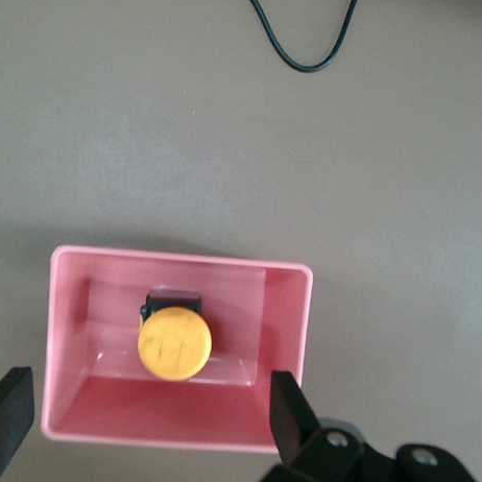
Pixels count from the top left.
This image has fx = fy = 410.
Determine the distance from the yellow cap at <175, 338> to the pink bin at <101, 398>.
9.1 centimeters
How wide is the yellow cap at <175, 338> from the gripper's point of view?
3.8 centimeters
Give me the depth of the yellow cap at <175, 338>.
21.1 centimeters
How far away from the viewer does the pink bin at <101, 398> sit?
26.6 centimeters
